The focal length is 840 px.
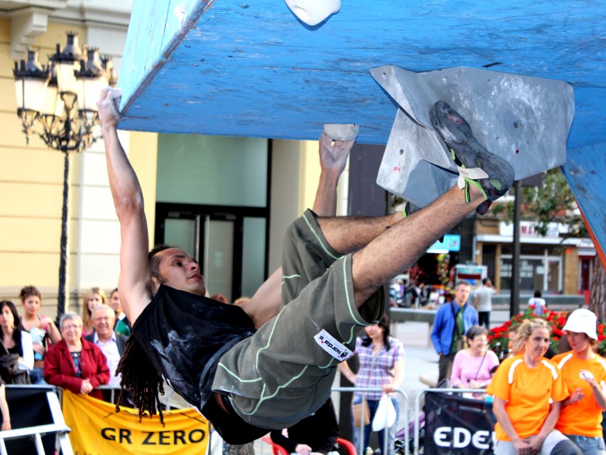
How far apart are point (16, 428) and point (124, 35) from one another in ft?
25.2

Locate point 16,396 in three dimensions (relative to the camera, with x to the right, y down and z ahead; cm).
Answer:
(-240, 142, 706)

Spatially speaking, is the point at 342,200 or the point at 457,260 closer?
the point at 342,200

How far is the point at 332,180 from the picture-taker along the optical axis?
325 centimetres

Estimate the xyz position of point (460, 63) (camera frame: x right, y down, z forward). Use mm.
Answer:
(391, -406, 2080)

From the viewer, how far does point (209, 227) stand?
49.8 ft

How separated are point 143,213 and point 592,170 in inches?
64.9

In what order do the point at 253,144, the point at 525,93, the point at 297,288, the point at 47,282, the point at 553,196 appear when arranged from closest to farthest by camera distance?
the point at 525,93 < the point at 297,288 < the point at 47,282 < the point at 253,144 < the point at 553,196

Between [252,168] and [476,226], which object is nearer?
[252,168]

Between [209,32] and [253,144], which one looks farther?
[253,144]

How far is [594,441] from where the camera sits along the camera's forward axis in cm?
667

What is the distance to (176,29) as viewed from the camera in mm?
1773

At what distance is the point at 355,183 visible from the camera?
713 cm

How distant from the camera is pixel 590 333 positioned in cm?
667

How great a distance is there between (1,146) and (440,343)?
6.96 meters

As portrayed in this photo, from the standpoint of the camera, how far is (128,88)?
2541 mm

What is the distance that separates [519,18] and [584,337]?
5.56 m

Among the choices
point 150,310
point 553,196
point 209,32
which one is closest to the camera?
point 209,32

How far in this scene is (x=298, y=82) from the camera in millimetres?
2213

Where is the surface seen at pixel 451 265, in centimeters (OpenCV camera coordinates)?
(850, 218, 4791)

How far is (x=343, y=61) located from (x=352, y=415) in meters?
6.66

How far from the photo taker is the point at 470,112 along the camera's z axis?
2.21 meters

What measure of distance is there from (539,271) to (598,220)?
166ft
